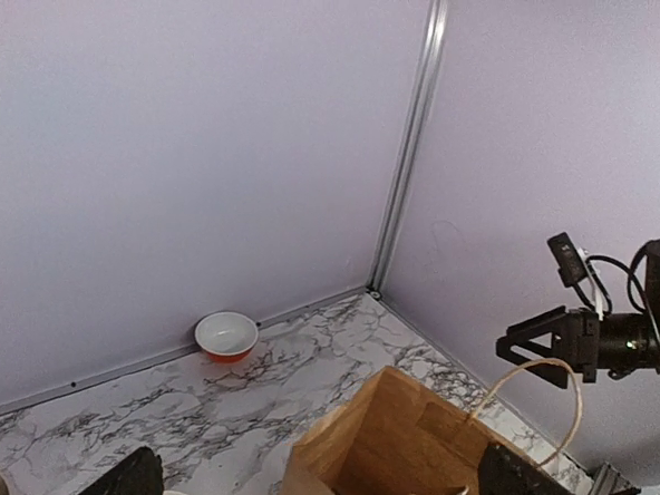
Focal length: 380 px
In this image, how far are the gripper's fingertips from the bag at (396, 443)?
a) 42.1 centimetres
b) 29.3 centimetres
b)
